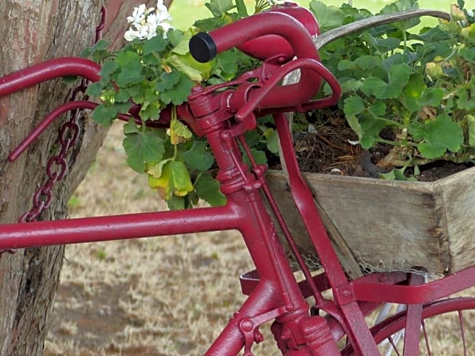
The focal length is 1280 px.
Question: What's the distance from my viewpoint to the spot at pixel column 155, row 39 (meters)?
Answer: 1.71

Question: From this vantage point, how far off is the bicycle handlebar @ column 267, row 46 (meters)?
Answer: 1.63

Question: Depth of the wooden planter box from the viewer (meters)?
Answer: 1.64

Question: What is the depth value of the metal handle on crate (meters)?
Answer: 1.76

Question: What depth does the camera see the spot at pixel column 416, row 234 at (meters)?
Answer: 1.67

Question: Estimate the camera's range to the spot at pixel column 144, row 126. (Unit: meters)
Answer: 1.75

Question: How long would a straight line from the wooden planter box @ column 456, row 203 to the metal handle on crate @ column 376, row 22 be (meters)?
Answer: 0.29

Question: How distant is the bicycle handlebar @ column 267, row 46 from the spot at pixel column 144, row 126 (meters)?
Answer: 0.23

